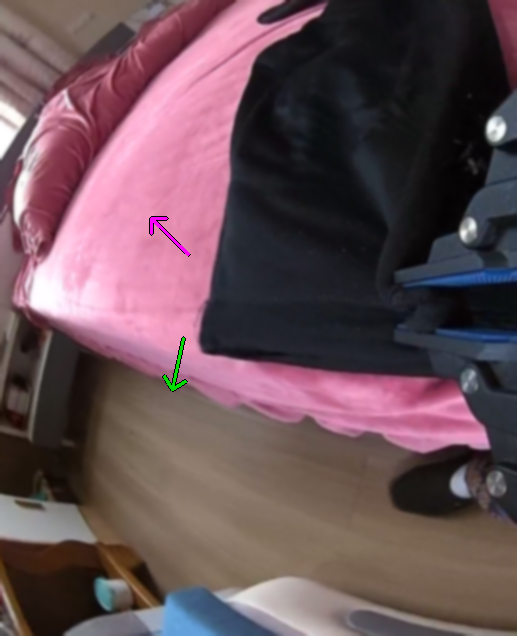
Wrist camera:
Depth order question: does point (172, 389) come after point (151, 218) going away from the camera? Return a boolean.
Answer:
True
